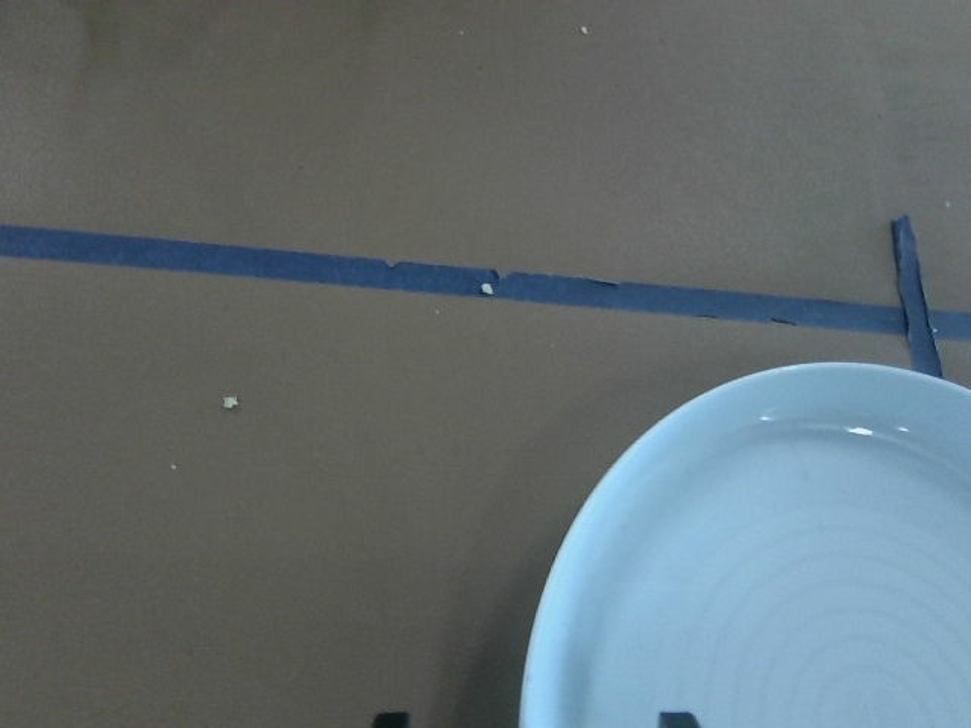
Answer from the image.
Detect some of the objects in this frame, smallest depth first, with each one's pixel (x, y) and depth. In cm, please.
white plate: [788, 546]; 18.6 cm
blue tape strip: [15, 241]; 19.5 cm
blue tape strip: [926, 358]; 22.0 cm

